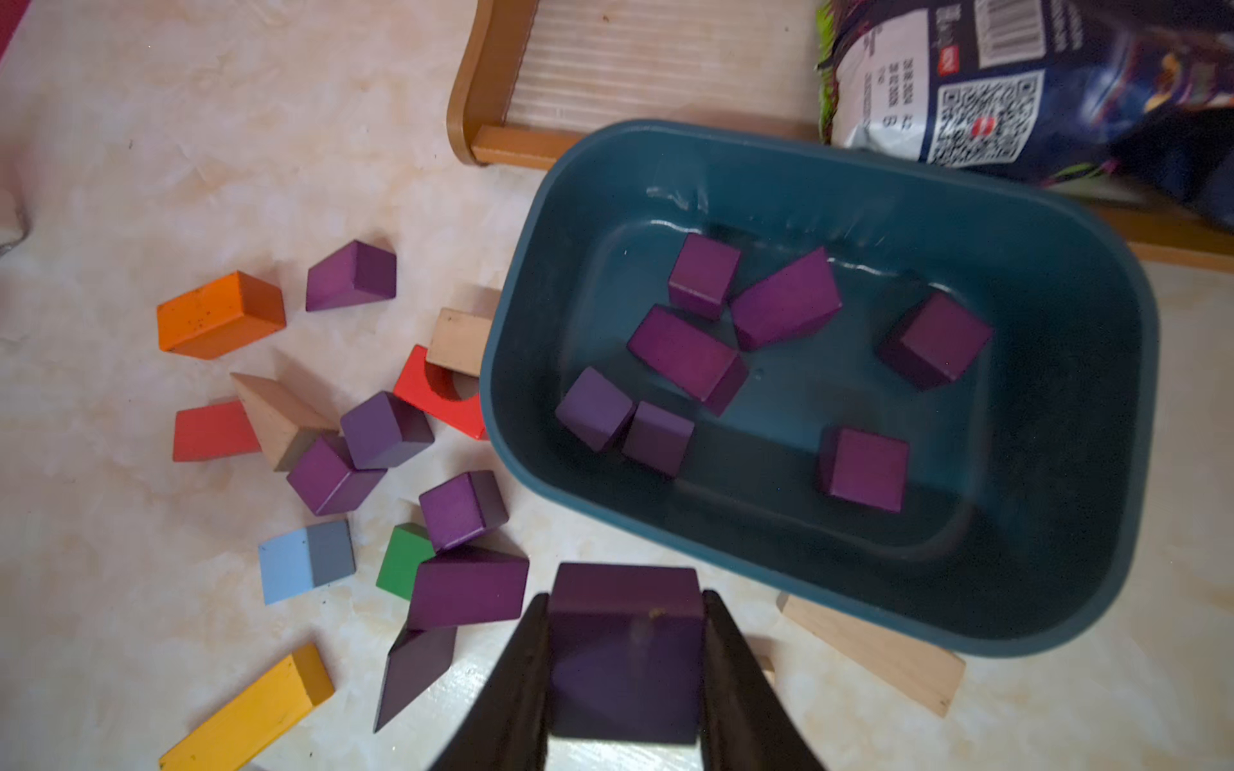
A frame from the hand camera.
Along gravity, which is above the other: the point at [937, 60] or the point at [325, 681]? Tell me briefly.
Of the point at [937, 60] and the point at [325, 681], the point at [937, 60] is higher.

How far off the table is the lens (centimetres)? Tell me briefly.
The lens's height over the table is 24.0cm.

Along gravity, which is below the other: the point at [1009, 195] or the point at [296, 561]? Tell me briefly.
The one that's lower is the point at [296, 561].

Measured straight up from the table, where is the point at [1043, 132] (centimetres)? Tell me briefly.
Measured up from the table, the point at [1043, 132] is at 7.3cm.

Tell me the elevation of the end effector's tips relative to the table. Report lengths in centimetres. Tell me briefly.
The tool tip's height over the table is 13.9cm.

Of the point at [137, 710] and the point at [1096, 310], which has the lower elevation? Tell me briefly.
The one that's lower is the point at [137, 710].

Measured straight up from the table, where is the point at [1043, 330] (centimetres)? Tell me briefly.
The point at [1043, 330] is 2.7cm above the table.

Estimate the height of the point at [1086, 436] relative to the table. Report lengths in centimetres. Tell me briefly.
The point at [1086, 436] is 4.8cm above the table.

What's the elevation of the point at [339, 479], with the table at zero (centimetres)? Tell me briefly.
The point at [339, 479] is 2.8cm above the table.

